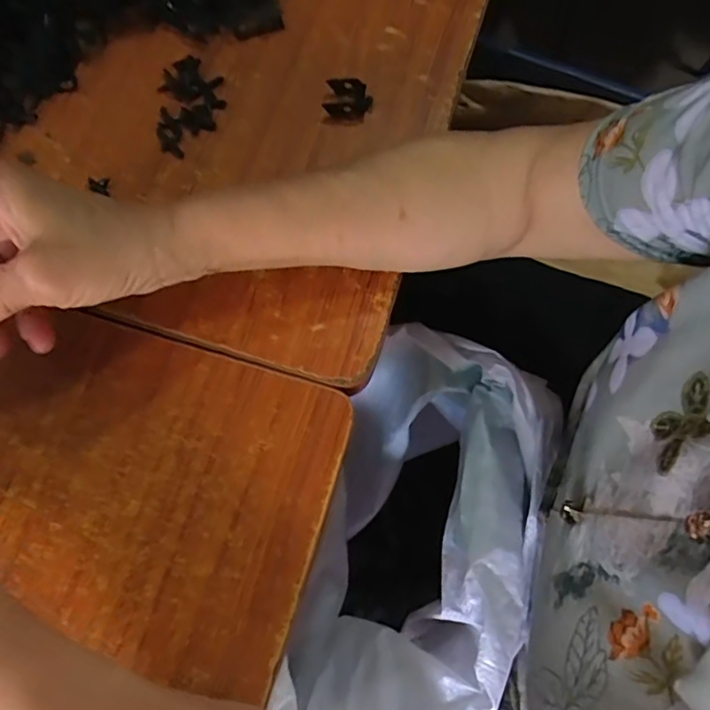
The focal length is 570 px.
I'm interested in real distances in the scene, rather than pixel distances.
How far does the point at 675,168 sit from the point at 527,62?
0.665m

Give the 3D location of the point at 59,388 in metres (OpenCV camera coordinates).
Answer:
(-0.176, 0.020, 0.339)

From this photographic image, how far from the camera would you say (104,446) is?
0.331 m

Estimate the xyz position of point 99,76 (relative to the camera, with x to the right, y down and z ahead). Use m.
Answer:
(-0.185, -0.202, 0.411)

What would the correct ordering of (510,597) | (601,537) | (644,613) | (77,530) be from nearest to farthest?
1. (644,613)
2. (601,537)
3. (77,530)
4. (510,597)

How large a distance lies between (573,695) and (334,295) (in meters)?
0.241

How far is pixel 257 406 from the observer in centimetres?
33.9

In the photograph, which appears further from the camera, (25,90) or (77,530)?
(25,90)

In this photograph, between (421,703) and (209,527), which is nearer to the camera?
(209,527)

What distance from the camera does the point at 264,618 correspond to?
0.304 meters

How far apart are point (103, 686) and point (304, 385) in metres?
0.176

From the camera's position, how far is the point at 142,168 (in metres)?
0.386

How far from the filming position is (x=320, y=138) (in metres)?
0.398

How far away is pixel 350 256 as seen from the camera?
1.094 feet

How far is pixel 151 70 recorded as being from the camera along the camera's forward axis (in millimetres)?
412

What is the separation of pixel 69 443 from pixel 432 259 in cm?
24.1

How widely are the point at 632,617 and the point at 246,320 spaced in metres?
0.252

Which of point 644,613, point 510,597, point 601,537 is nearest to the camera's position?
point 644,613

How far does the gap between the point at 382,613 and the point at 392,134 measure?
1.748 ft

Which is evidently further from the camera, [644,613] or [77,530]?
[77,530]

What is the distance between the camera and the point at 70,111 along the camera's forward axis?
402 millimetres

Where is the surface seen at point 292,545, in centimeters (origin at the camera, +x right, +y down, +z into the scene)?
(-3.5, 10.7, 31.8)

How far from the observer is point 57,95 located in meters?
0.404
